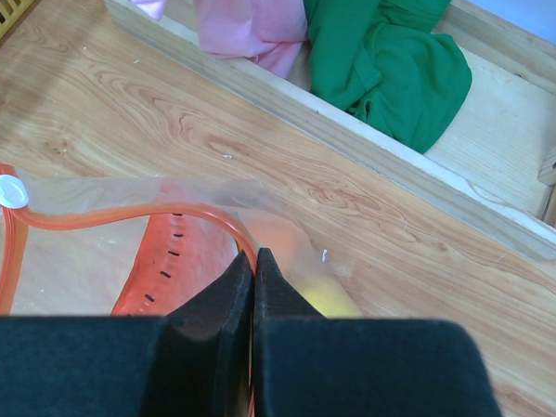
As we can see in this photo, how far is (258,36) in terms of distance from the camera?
37.9 centimetres

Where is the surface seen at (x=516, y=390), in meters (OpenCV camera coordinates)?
(0.241, 0.184, 0.364)

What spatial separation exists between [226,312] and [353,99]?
0.359 m

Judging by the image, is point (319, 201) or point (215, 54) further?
point (319, 201)

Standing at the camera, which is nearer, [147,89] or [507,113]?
[147,89]

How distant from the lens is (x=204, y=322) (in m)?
0.074

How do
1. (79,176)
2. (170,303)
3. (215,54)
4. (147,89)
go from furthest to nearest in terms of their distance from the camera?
(147,89), (79,176), (215,54), (170,303)

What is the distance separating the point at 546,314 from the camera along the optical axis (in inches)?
15.33

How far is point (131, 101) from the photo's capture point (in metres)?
0.413

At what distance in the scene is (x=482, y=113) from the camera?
449 millimetres

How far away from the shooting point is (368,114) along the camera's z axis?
0.376 m

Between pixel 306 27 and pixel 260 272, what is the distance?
0.381 m

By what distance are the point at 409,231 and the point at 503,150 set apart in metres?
0.163

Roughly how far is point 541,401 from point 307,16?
47.2 cm

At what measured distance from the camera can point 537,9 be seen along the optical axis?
1.587ft

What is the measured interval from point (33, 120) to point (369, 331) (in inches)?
18.61

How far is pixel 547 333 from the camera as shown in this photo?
0.384 m

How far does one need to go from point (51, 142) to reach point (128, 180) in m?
0.103

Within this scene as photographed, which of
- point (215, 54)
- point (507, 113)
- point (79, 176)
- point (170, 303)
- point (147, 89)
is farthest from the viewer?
point (507, 113)

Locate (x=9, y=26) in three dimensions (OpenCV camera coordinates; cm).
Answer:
(-31.5, -21.4, 41.5)

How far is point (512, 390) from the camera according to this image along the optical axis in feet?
1.194

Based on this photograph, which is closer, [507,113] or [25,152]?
[25,152]

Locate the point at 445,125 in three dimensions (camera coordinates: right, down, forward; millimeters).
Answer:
(198, -98, 430)
